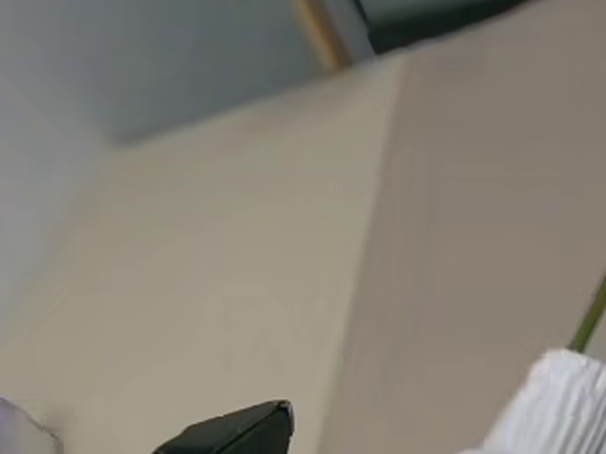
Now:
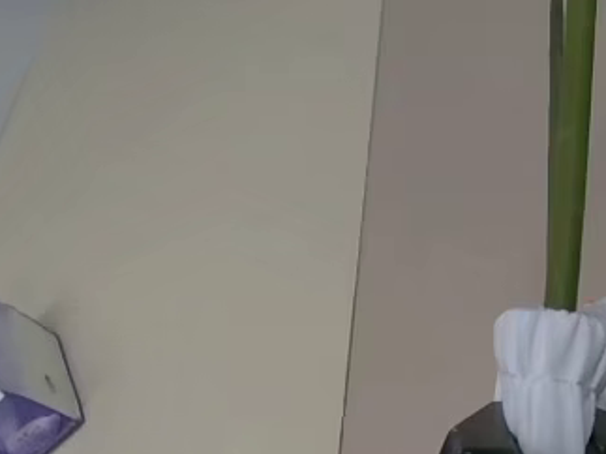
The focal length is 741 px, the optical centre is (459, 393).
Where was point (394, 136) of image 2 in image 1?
[378, 285]
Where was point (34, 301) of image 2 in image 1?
[41, 407]
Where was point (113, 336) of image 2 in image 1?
[107, 442]
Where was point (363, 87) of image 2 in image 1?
[356, 244]
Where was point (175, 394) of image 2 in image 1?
out of view
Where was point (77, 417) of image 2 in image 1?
out of view
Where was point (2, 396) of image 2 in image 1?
out of view
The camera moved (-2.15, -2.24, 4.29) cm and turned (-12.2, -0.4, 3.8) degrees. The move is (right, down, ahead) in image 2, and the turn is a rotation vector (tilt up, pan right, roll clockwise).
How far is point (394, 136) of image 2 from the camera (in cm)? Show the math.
In image 1: (378, 285)
Lens distortion: small
Without the rotation = (378, 285) rotated by (12.2, 0.4, -3.8) degrees = (366, 122)
Disparity in x = 366 - 394 = -28 px
Pixels from centre = 366 - 459 = -93 px
Depth = (focal length * move right - pixels from centre * move ahead) / disparity = (741 * (-2.15) - (-93) * 4.29) / (-28) = (-1593.15 - (-398.97)) / (-28) = -1194.18 / (-28) = 42.6 cm
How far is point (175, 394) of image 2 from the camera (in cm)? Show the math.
In image 1: out of view, so can't triangulate
Depth ≈ 40.9 cm
